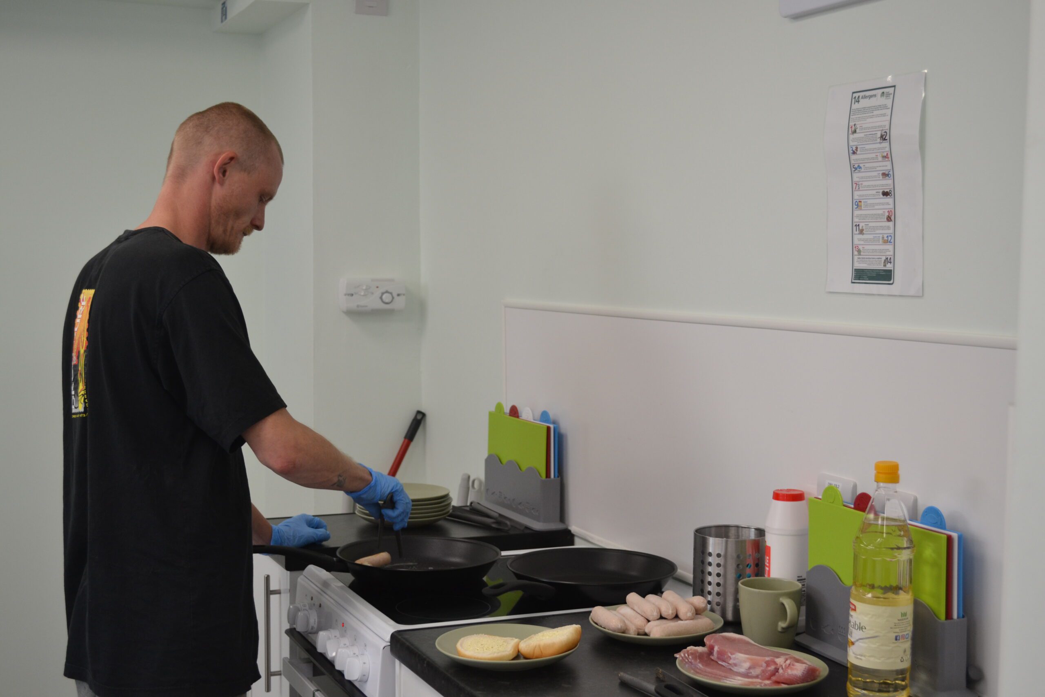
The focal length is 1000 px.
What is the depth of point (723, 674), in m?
1.244
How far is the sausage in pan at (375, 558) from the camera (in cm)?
173.0
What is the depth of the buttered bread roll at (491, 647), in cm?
131.2
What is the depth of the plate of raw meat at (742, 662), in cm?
123.1
